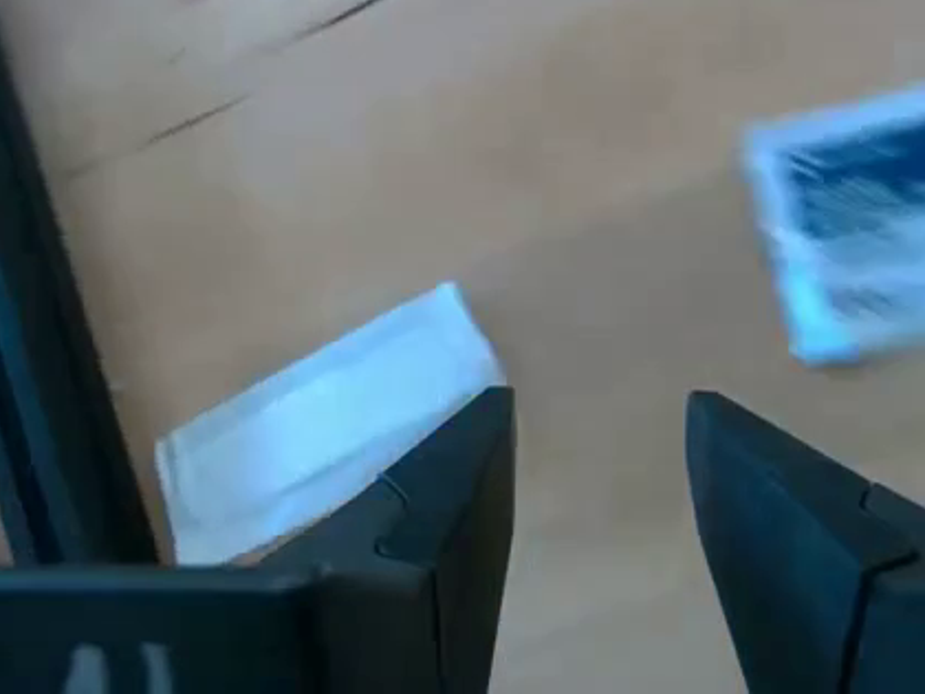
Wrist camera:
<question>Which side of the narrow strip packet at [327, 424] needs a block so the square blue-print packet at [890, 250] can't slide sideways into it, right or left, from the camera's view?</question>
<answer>Right</answer>
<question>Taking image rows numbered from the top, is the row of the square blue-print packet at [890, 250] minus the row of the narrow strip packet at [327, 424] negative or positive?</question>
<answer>Negative</answer>
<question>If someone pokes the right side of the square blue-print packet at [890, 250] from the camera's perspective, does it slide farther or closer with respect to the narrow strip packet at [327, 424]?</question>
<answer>Closer</answer>
